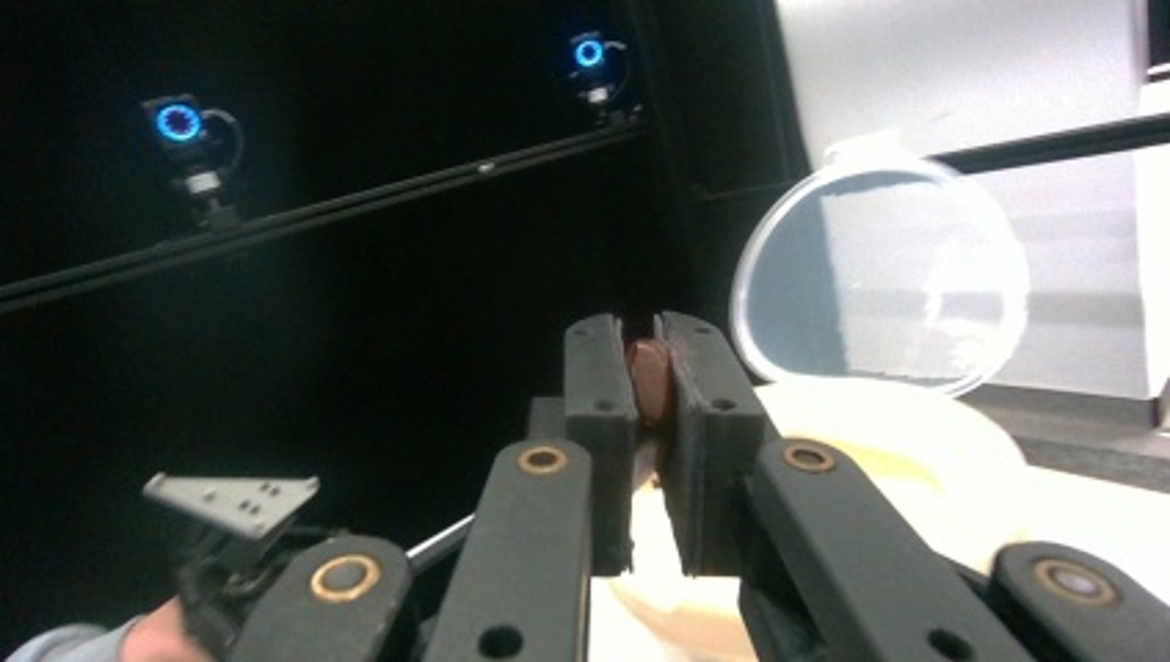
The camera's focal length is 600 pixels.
### Let me know whether the lid at pixel (878, 291) exceeds 300 mm in width.
No

### Give the depth of the lid at pixel (878, 291) relative to the camera. Roughly is fine.
319 mm

